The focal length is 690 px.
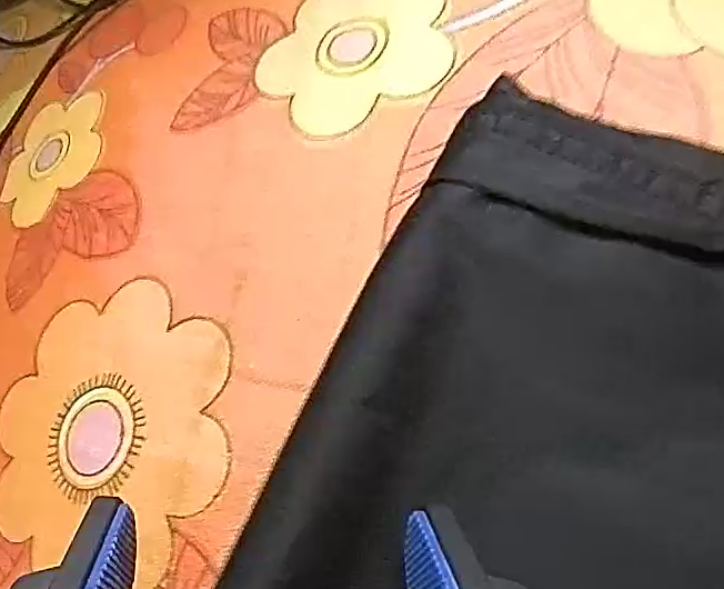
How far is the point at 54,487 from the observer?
0.204m

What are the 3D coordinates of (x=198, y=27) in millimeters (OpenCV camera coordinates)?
(-67, -116, 271)

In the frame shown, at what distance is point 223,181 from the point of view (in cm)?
22.6

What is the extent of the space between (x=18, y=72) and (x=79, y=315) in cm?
19.2

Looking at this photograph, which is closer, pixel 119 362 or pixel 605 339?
pixel 605 339

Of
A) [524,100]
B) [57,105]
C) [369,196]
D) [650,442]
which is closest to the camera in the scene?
[650,442]

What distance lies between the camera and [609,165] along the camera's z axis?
0.157 m

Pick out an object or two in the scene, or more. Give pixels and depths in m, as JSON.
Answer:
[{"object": "black pants", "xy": [650, 443], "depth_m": 0.132}]

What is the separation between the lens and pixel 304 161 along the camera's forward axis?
21.6cm

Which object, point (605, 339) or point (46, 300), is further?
point (46, 300)

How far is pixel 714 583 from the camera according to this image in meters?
0.114

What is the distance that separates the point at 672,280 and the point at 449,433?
6.1cm

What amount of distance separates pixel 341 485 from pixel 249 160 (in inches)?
4.96

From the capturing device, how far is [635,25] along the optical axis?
190mm

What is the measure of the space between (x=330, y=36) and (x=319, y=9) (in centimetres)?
1.7

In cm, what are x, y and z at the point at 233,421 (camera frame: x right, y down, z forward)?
(-3.6, 3.6, 18.7)

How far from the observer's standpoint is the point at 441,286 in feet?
0.511

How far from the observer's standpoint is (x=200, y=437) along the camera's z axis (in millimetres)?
190
